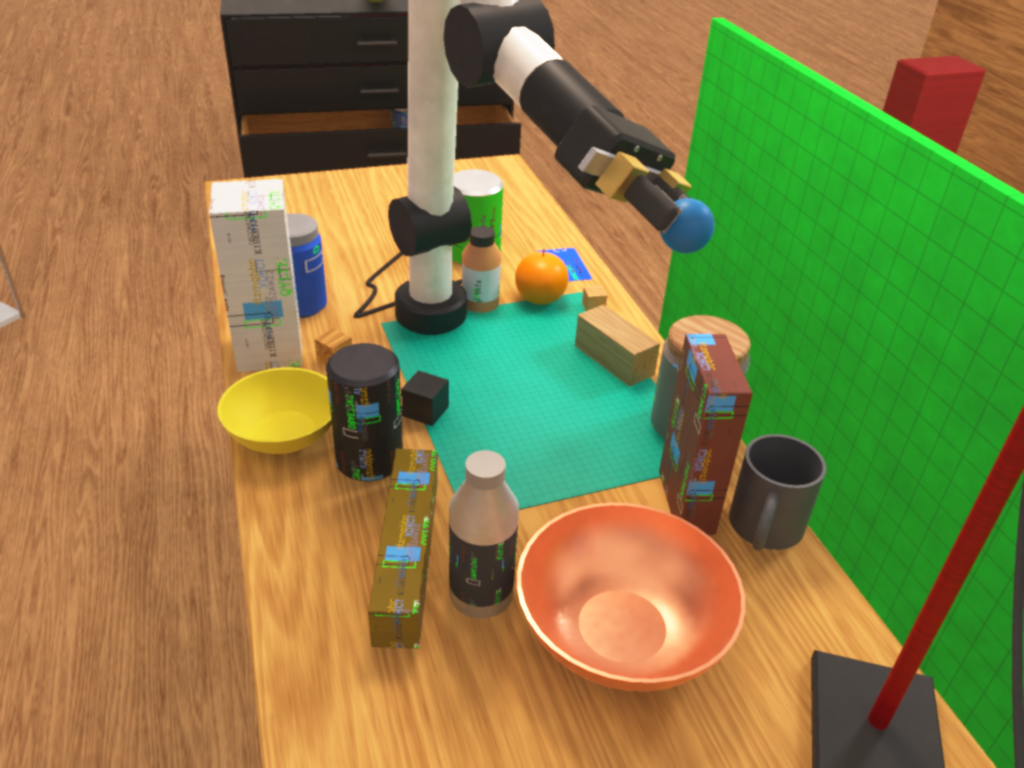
Question: Going by depth from the camera, is the cube seen at x=330, y=344 the nearer one relative to the bottle seen at x=483, y=538?
Answer: nope

Question: What's the distance to the spot at x=580, y=541 from the camera position?
Answer: 30.3 in

Question: Camera-to-spot at x=485, y=20 range?
Answer: 28.7 in

Question: Give me the depth of the block seen at x=617, y=345.
Answer: 38.8 in

Question: Say whether the spot at x=795, y=126 is located less than 70 in from the camera that shot this.
Answer: yep

Question: What is the depth value of the spot at x=591, y=186?
Answer: 26.3 in

Question: distance from camera to the spot at x=225, y=344?
Answer: 40.5 in

